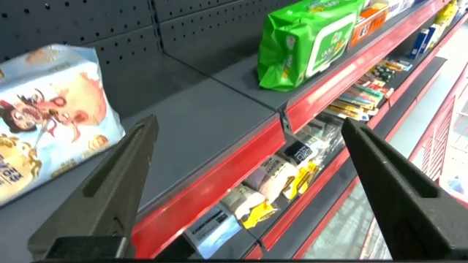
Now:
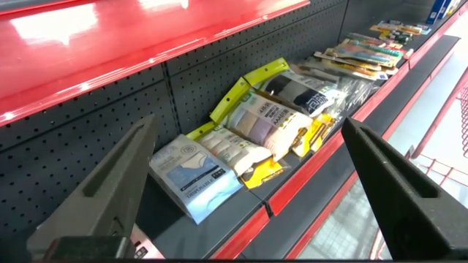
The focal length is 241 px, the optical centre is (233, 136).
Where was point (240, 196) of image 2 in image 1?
[240, 235]
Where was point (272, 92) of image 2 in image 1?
hidden
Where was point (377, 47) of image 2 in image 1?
[362, 86]
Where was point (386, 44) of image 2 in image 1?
[370, 81]
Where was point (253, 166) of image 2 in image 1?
[250, 210]
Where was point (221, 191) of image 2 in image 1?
[224, 233]
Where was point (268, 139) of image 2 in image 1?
[262, 186]
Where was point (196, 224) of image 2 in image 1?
[204, 261]
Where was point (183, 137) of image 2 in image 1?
hidden
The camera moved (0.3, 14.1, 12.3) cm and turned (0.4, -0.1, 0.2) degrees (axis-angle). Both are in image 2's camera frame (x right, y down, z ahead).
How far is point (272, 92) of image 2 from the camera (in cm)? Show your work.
Same point in image 1: hidden, so can't triangulate
Estimated depth ≈ 65.1 cm
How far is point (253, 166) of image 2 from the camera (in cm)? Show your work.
Same point in image 1: (250, 210)
Lens distortion: small
With the camera's turn undone = (250, 210) rotated by (-0.4, 0.1, -0.2) degrees = (251, 212)
Parallax in y = 212 - 166 = 46 px
Pixels from centre = 212 - 136 = 76 px
Depth = (focal length * move down - pixels from centre * move ahead) / parallax = (241 * 14.1 - 76 * 12.3) / 46 = (3398.1 - 934.8) / 46 = 2463.3 / 46 = 53.6 cm
